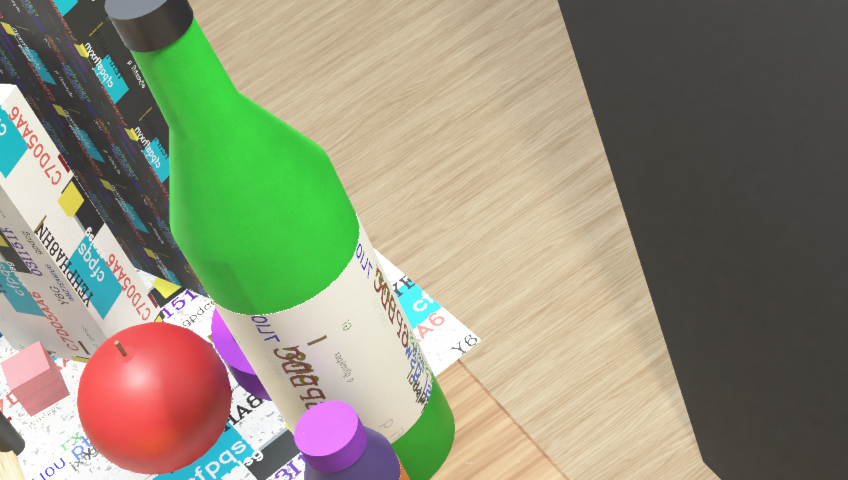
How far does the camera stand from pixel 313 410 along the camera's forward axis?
2.403ft

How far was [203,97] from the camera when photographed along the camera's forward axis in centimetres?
65.2

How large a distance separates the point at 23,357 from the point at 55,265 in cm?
8.8

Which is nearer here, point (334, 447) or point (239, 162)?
point (239, 162)

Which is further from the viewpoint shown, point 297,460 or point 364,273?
point 297,460

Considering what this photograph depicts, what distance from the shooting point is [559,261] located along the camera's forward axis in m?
2.143

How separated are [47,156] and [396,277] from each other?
203 millimetres

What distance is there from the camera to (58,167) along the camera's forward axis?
85.6 centimetres

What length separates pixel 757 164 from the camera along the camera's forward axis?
122.1cm

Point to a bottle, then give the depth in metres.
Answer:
(282, 246), 0.684 metres

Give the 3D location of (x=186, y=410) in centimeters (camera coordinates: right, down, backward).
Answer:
(-12.0, 8.6, -82.3)

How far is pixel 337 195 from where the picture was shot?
0.704 meters

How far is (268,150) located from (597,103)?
813 millimetres

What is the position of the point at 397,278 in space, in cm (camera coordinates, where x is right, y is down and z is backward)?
(-1.5, 2.2, -91.4)

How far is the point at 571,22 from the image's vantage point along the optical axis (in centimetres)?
138.9

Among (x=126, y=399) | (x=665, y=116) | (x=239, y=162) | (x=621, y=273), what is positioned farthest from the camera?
(x=621, y=273)

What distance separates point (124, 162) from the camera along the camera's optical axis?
0.871 metres
